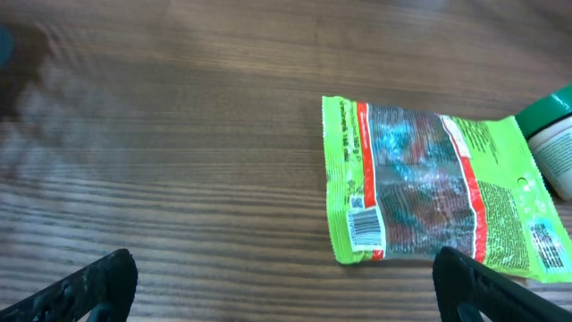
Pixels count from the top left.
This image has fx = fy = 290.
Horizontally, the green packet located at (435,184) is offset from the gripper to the right.
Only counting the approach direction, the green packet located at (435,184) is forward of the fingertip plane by 11.2 cm.
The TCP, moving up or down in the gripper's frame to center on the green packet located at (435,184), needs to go 3.6 cm down.
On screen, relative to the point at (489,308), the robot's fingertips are higher.
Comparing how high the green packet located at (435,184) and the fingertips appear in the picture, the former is higher.
